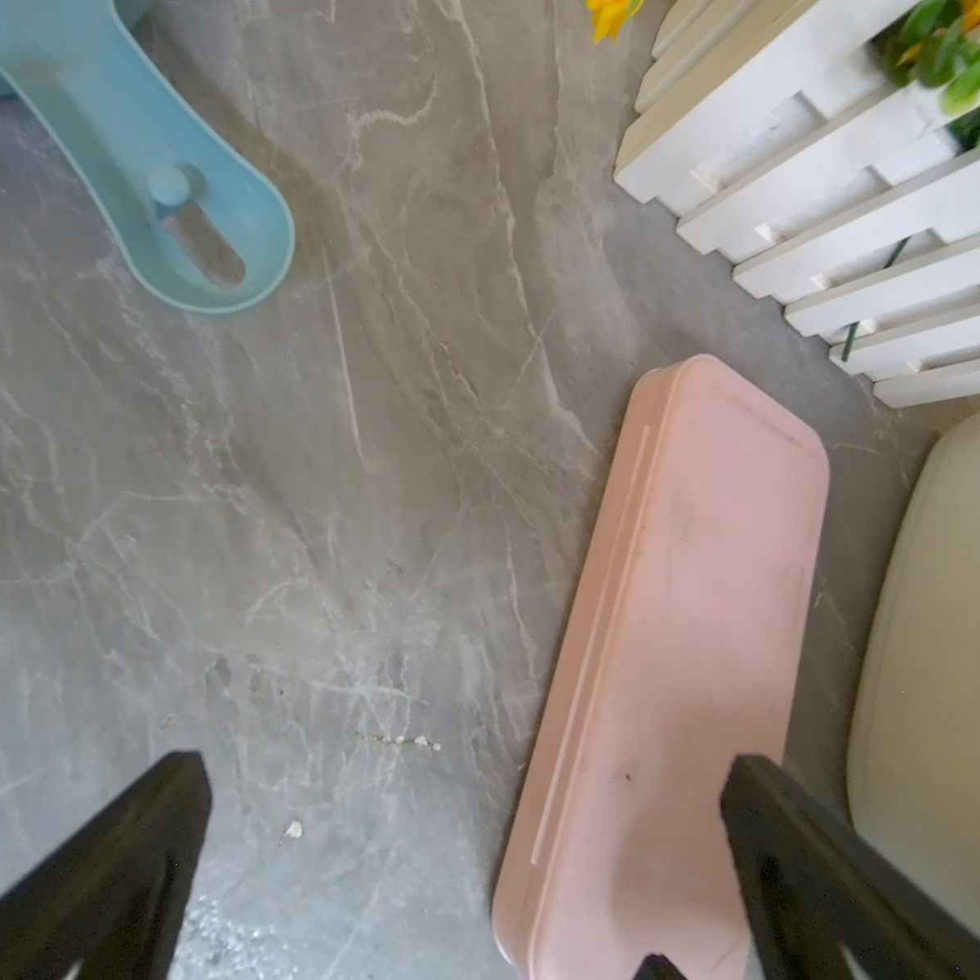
The blue scoop sideways from the fingers: how far?
A) left: 10.1 cm B) right: 10.1 cm
-> A
The pink case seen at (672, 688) sideways from the fingers: how far?
A) right: 7.1 cm B) left: 7.1 cm
-> A
Seen from my wrist camera, is the blue scoop above or below my line, and how far?
A) down: 11.5 cm B) up: 11.5 cm
-> B
how far in front of the tool tip is the pink case, along the approach
A) 3.9 cm B) 2.2 cm C) 6.9 cm
-> C
Along the tool's pointing axis, how far past the tip is the blue scoop?
A) 6.9 cm B) 10.6 cm
-> B
